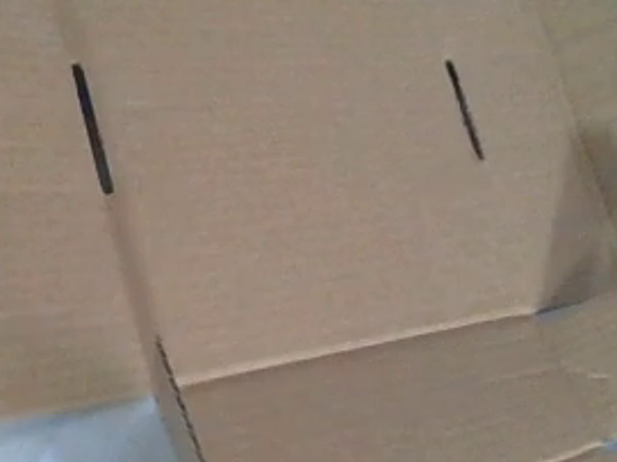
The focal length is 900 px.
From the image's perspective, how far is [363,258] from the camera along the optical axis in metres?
0.287

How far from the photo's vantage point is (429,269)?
303mm

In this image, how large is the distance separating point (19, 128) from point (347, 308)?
11.2 cm

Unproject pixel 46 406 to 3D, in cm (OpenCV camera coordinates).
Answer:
(-6.1, 4.1, 20.1)

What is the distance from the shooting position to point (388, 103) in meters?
0.314

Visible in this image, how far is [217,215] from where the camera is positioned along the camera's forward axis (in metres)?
0.258

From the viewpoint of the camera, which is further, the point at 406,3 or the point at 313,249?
the point at 406,3

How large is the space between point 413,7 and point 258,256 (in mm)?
125

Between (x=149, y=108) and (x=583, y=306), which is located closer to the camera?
(x=149, y=108)

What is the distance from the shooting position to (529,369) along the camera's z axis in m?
0.308

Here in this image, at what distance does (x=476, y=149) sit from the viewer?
33.3 cm

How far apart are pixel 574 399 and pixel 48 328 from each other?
0.183 m

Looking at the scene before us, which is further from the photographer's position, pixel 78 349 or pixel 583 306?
pixel 583 306

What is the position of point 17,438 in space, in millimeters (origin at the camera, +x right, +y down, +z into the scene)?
(-69, 50, 204)

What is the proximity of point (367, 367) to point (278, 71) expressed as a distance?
0.096 meters

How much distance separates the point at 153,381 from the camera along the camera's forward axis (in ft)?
0.754

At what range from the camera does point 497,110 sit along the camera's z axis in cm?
34.6

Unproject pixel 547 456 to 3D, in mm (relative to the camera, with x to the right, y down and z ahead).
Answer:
(73, 70, 290)

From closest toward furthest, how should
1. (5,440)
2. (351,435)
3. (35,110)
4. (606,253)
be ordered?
(5,440), (35,110), (351,435), (606,253)

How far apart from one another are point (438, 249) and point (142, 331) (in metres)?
0.115

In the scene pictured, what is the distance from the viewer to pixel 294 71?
29.4 centimetres

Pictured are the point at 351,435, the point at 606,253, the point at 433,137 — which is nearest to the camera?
the point at 351,435

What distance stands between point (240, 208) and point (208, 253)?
0.061 feet
